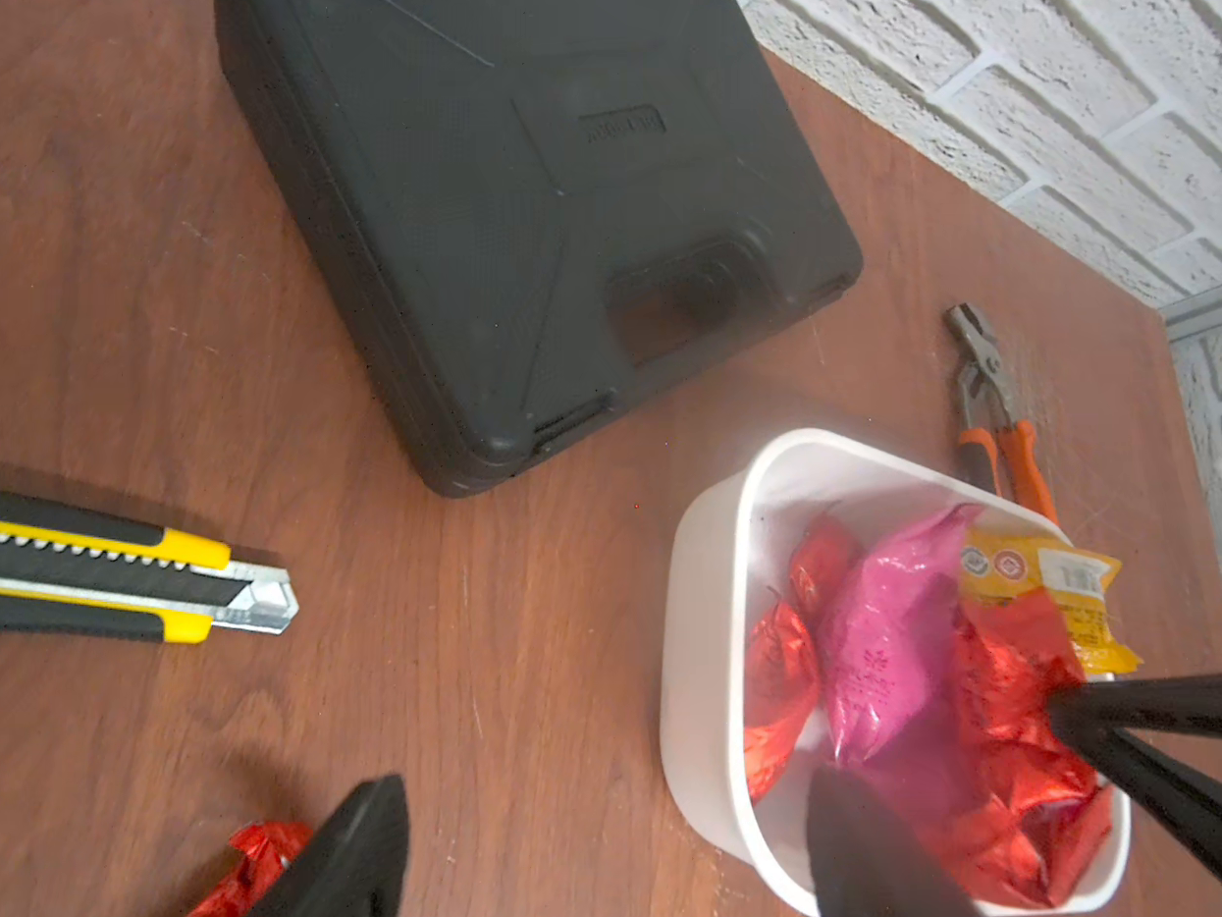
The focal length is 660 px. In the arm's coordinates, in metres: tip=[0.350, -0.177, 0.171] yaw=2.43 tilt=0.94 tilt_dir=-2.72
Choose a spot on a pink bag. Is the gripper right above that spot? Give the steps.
Pink bag: pixel (885, 632)
Where the gripper would land: (380, 727)
Offset right in the picture ≈ 0.196 m
Offset up in the picture ≈ 0.030 m
Picture right, in the arm's axes = (cos(yaw), sin(yaw)) = (cos(2.43), sin(2.43)) = (-0.757, 0.653)
Picture up, in the arm's axes = (-sin(yaw), cos(yaw)) = (-0.653, -0.757)
Move = offset right · picture right + offset up · picture up = 0.196 · (-0.757, 0.653) + 0.030 · (-0.653, -0.757) = (-0.168, 0.105) m
Goal = tip + move = (0.350, -0.177) + (-0.168, 0.105) = (0.182, -0.072) m
Length of the move = √((-0.168)² + 0.105²) = 0.198 m
Lined up (within 0.02 m)? 0.198 ≥ 0.02, so no
